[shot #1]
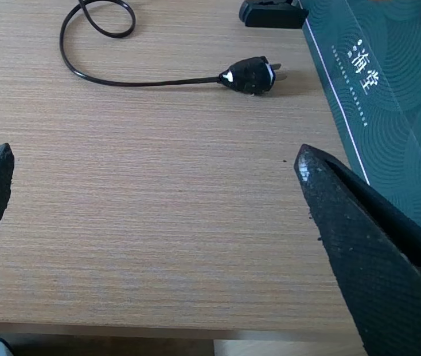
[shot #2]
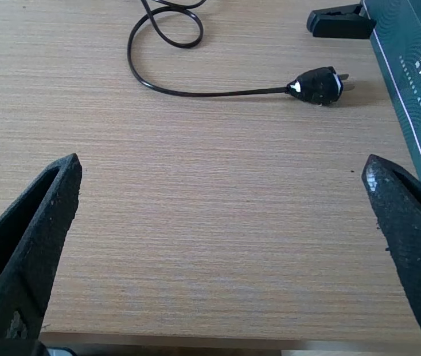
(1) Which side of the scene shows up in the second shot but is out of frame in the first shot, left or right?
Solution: left
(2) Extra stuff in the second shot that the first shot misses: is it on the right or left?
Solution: left
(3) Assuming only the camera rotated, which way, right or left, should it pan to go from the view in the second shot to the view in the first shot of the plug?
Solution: right
